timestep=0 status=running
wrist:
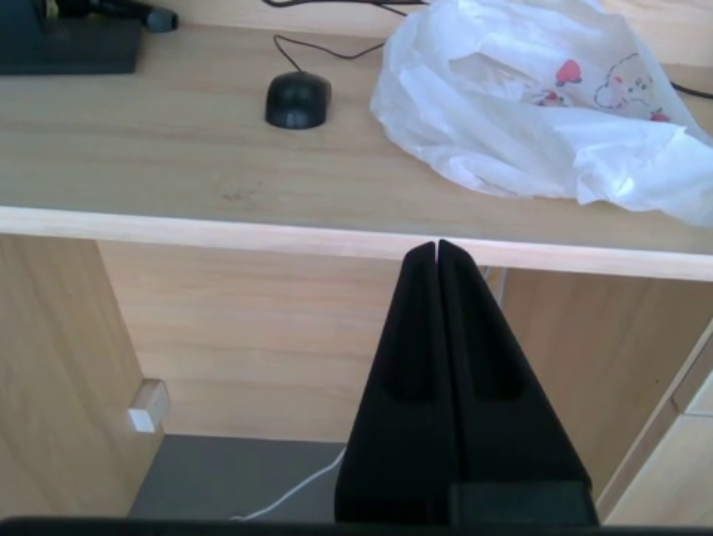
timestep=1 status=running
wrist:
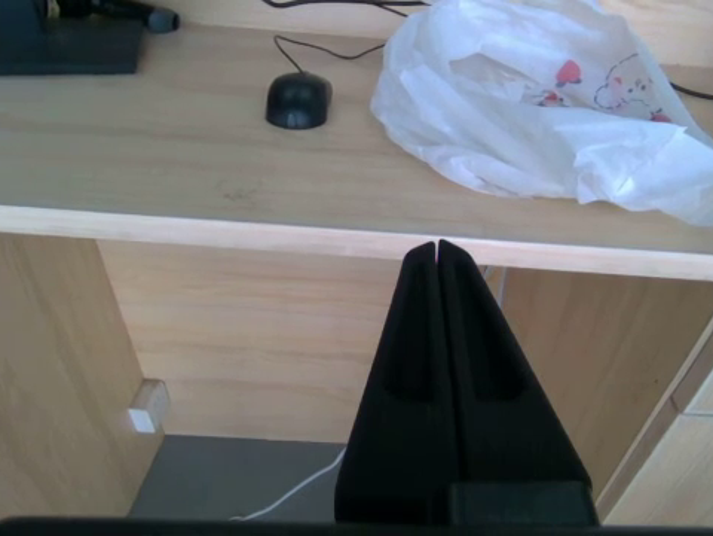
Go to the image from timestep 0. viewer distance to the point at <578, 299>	53 cm
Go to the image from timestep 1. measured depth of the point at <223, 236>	29 cm
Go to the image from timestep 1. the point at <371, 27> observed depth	66 cm
